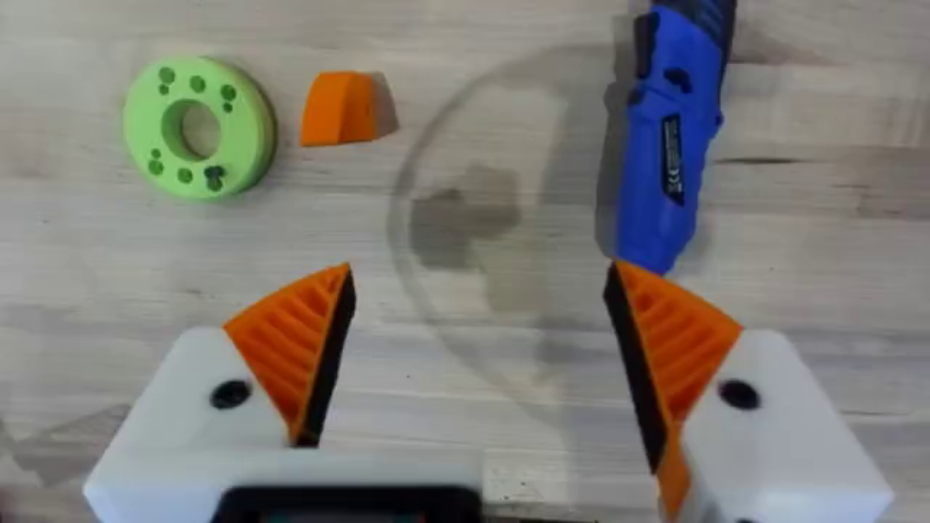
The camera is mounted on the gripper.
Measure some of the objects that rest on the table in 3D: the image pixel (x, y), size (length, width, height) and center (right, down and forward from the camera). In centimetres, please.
- orange plastic block: [340, 106], [3.7, 2.3, 8.7], [-6.7, -8.7, 29.9] cm
- green plastic ring: [156, 103], [9.1, 8.4, 2.5], [-16.6, -8.3, 33.7] cm

